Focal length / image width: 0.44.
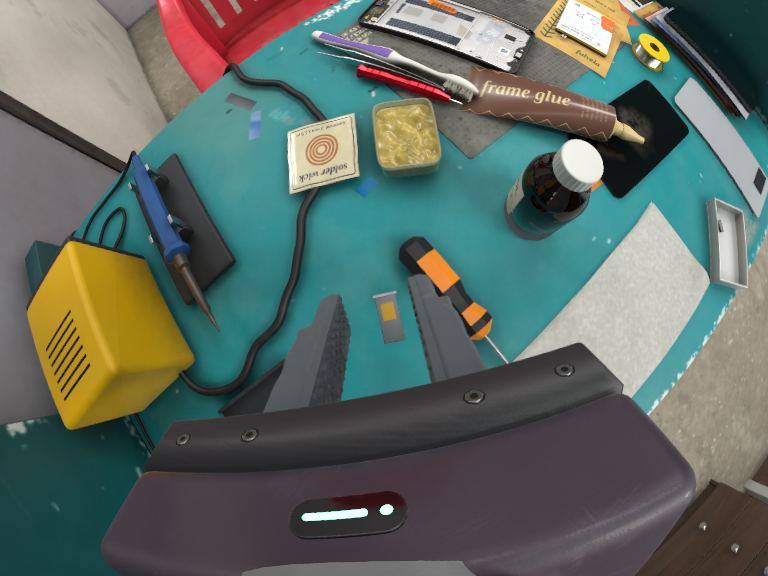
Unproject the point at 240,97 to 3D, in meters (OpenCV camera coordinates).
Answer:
(-0.138, -0.183, 0.272)

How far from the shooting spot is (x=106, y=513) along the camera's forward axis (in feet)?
0.519

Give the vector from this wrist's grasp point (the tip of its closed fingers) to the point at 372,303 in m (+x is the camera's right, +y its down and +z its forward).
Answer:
(-0.005, 0.002, 0.056)

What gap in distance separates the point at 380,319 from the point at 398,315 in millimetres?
13

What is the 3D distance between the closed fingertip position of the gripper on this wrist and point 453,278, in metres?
0.060

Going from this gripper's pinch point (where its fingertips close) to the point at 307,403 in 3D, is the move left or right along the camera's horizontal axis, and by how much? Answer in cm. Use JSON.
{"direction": "left", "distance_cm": 2.0}

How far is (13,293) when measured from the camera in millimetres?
206

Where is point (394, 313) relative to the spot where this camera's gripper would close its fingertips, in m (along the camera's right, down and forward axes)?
(0.010, 0.008, 0.053)

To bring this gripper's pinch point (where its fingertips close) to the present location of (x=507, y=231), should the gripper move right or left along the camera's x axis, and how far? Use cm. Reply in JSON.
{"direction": "right", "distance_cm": 9.4}

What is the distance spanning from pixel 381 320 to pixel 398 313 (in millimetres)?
13

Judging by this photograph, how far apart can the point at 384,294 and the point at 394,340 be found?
0.108ft

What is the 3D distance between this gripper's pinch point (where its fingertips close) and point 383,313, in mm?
54

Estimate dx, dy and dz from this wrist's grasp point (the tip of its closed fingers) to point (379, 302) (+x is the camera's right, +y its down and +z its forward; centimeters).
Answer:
(0.0, 0.1, 5.5)

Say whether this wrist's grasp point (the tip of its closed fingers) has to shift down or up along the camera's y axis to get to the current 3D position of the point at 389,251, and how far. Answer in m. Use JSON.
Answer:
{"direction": "up", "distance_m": 0.036}

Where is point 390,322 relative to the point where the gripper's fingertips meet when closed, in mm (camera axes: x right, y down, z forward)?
(8, 15, 53)

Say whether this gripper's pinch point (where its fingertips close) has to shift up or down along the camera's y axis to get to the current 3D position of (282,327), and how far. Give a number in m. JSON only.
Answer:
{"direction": "down", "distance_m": 0.020}

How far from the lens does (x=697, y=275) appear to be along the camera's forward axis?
0.699ft

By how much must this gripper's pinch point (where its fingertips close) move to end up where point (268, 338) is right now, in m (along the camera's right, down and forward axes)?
(-0.082, 0.028, 0.055)

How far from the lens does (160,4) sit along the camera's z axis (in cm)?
44.1

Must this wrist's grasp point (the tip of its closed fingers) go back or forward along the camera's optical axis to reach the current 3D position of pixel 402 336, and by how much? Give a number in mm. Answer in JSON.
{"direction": "forward", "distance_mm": 51}
